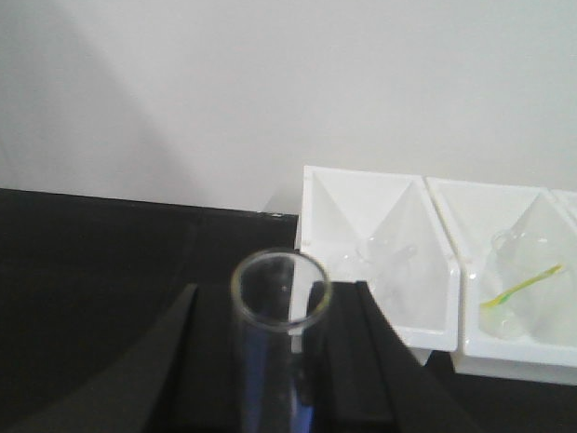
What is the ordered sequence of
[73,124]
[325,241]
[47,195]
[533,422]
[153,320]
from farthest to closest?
1. [47,195]
2. [73,124]
3. [325,241]
4. [153,320]
5. [533,422]

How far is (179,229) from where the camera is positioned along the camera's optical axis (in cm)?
65.1

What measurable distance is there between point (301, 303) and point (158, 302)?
471 millimetres

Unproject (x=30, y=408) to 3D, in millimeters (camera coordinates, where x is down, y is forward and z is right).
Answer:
(172, 411, -231)

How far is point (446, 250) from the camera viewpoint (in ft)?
1.522

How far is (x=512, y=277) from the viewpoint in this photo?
1.772 ft

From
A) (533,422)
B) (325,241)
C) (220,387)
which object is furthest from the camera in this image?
(325,241)

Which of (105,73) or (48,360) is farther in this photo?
(105,73)

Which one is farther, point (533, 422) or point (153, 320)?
point (153, 320)

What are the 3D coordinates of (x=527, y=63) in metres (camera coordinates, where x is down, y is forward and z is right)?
(-0.189, 0.571, 0.294)

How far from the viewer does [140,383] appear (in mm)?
71

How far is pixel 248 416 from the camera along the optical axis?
8.8 centimetres

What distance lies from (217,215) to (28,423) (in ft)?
2.072

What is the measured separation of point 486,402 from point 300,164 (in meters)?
0.367

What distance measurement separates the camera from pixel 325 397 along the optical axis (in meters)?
0.082

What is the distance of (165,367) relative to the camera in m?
0.075

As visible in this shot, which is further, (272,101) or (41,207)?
(41,207)

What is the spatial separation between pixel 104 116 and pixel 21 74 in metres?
0.117

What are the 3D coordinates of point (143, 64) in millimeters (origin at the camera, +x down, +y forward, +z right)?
(-199, 590, -190)

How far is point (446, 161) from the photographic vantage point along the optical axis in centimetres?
64.4

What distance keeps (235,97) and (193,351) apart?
55.5 centimetres

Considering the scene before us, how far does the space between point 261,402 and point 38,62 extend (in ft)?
2.119

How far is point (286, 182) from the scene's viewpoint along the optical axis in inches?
26.54
